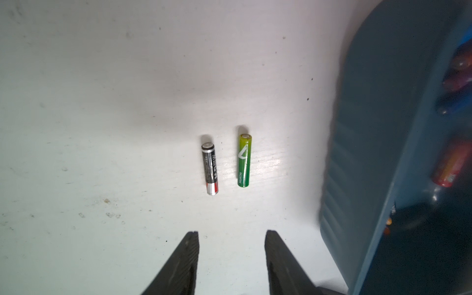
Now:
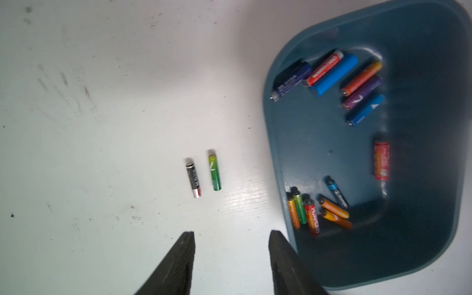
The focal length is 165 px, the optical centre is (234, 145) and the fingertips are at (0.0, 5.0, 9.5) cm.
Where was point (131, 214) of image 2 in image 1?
[105, 211]
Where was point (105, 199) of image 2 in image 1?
[59, 188]
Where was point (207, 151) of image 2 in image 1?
[236, 127]
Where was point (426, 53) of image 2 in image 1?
out of view
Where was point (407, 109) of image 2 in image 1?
out of view
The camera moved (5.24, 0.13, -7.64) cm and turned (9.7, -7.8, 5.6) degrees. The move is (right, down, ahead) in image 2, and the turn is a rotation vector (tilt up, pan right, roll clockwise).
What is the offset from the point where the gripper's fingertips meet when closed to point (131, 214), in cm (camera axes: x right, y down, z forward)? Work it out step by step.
Match in image 1: (105, 211)
Lens distortion: small
Corrected for the turn = (105, 211) rotated by (-9.7, 7.8, -5.6) degrees = (137, 250)
Parallax in y = 250 − 214 = 36 px
Pixels from centre = 250 − 145 = 105 px
Depth = (focal length × move down − pixels from centre × move ahead) ÷ parallax = (165 × 0.13 − 105 × (-7.64)) ÷ 36 = (21.45 − (-802.2)) ÷ 36 = 823.65 ÷ 36 = 22.9 cm
Right of the camera ≈ -14.2 cm
Down from the camera ≈ 9.0 cm
From the fingertips = (right, down, depth) − fingertips = (-14.2, 9.0, 22.9) − (0.0, 5.0, 9.5) = (-14.2, 4.0, 13.4) cm
If I closed now, would that point be between the fingertips? no
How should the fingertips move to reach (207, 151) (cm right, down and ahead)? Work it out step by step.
Match in image 1: (236, 127)
Lens distortion: small
Corrected for the turn = (236, 127) rotated by (-9.7, 7.8, -5.6) degrees = (258, 154)
Parallax in x = 258 − 207 = 51 px
Pixels from centre = 258 − 234 = 24 px
Depth = (focal length × move right − pixels from centre × move ahead) ÷ parallax = (165 × 5.24 − 24 × (-7.64)) ÷ 51 = (864.6 − (-183.36)) ÷ 51 = 1047.96 ÷ 51 = 20.5 cm
Right of the camera = (x − centre x) × depth ÷ focal length = (207 − 234) × 20.5 ÷ 165 = -3.4 cm
Down from the camera = (y − centre y) × depth ÷ focal length = (151 − 145) × 20.5 ÷ 165 = 0.7 cm
From the fingertips = (right, down, depth) − fingertips = (-3.4, 0.7, 20.5) − (0.0, 5.0, 9.5) = (-3.4, -4.3, 11.0) cm
If I closed now, would that point be between the fingertips? no
